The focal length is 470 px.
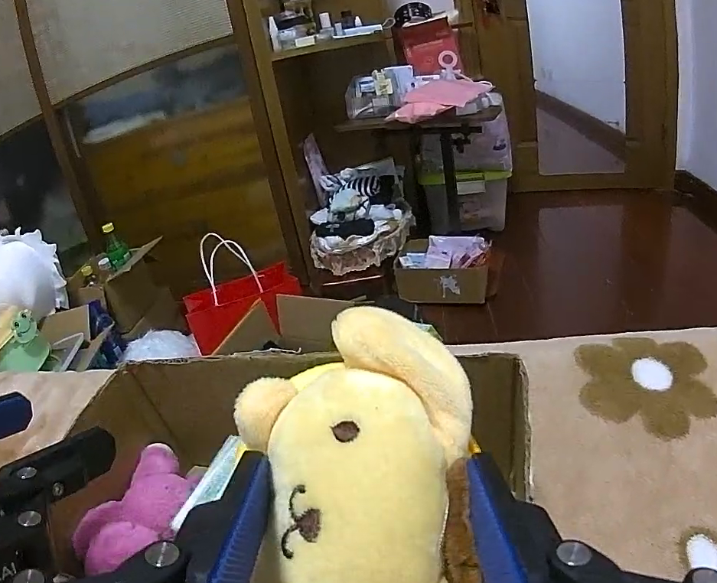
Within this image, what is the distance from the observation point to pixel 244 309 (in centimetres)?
86.0

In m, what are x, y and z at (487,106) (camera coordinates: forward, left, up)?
(1.044, -0.302, 0.448)

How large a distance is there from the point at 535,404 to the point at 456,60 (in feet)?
4.646

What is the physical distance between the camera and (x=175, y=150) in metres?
1.314

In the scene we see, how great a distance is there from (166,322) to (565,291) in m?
1.115

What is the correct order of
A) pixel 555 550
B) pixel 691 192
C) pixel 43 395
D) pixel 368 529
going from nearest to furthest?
pixel 555 550 < pixel 368 529 < pixel 43 395 < pixel 691 192

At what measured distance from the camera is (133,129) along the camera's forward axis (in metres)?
1.286

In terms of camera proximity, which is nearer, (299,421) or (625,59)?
(299,421)

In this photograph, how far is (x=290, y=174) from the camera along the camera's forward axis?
4.096 feet

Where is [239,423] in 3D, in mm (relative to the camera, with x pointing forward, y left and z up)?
(120, 32, -35)

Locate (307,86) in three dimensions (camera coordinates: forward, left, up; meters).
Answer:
(1.340, 0.154, 0.626)

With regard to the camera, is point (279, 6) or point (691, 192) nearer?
point (279, 6)

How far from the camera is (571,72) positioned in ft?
5.215

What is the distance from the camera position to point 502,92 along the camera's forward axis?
161.5cm

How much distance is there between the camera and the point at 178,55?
1087 millimetres

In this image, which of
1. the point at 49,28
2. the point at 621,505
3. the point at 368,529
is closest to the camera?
the point at 368,529

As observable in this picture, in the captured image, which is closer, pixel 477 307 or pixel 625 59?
pixel 477 307

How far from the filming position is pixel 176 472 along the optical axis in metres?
0.267

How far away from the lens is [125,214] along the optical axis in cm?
141.4

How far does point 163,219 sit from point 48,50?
69.3 cm

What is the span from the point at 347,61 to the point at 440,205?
0.527 m

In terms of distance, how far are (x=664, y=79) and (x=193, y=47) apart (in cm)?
171.6

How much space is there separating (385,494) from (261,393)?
0.139 ft
